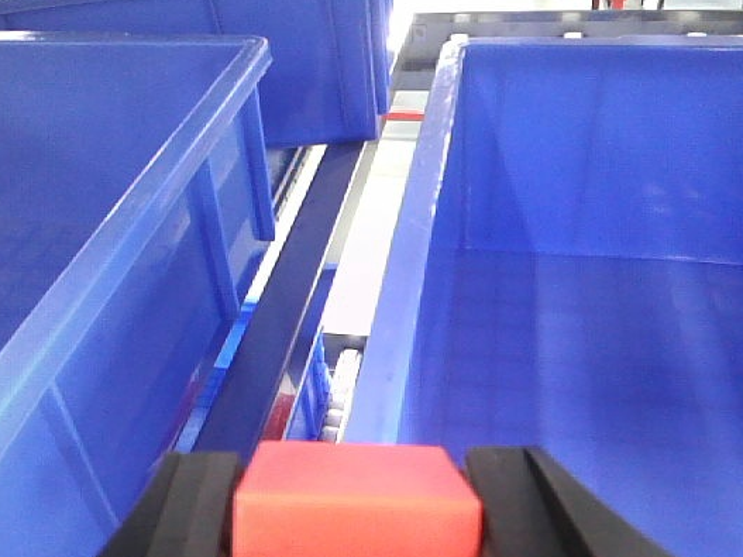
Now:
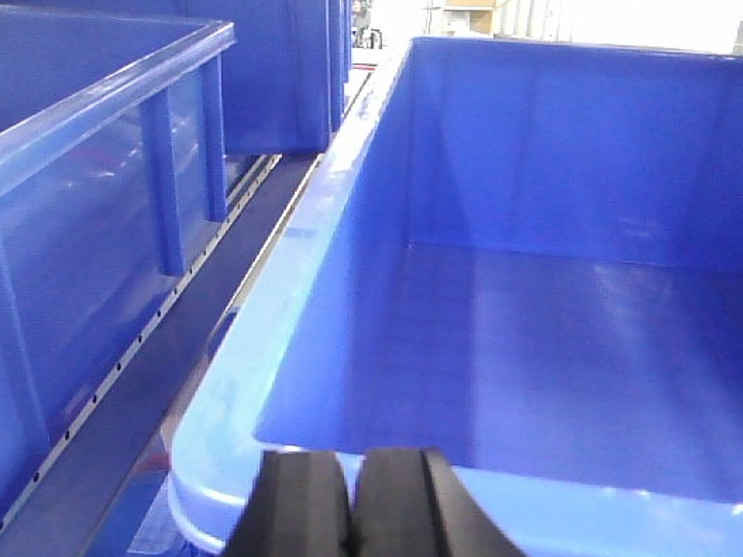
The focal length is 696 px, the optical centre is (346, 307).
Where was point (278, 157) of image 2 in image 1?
[323, 147]
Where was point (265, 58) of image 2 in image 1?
[303, 49]
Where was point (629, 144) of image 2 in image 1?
[705, 144]
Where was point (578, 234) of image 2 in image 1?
[648, 236]
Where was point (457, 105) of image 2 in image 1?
[513, 112]
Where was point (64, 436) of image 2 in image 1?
hidden
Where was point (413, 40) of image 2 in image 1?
[465, 48]
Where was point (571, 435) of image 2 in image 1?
[645, 500]
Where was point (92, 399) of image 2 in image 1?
hidden
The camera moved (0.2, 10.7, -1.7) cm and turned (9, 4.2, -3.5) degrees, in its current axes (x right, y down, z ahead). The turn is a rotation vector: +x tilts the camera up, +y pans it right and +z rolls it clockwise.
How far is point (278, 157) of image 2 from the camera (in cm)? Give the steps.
Same point in image 1: (323, 147)
Lens distortion: small
Without the rotation = (323, 147) rotated by (-9, -4.2, 3.5) degrees = (279, 256)
Parallax in y = 256 − 157 = 99 px
Pixels from centre = 256 − 307 = -51 px
Depth = (focal length × move down − pixels from centre × move ahead) / parallax = (696 × 10.7 − (-51) × (-1.7)) / 99 = (7447.2 − 86.7) / 99 = 7360.5 / 99 = 74.3 cm
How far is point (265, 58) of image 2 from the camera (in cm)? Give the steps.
Same point in image 1: (303, 49)
Lens distortion: small
Without the rotation = (303, 49) rotated by (-9, -4.2, 3.5) degrees = (266, 163)
Parallax in y = 163 − 58 = 105 px
Pixels from centre = 163 − 307 = -144 px
Depth = (focal length × move down − pixels from centre × move ahead) / parallax = (696 × 10.7 − (-144) × (-1.7)) / 105 = (7447.2 − 244.8) / 105 = 7202.4 / 105 = 68.6 cm
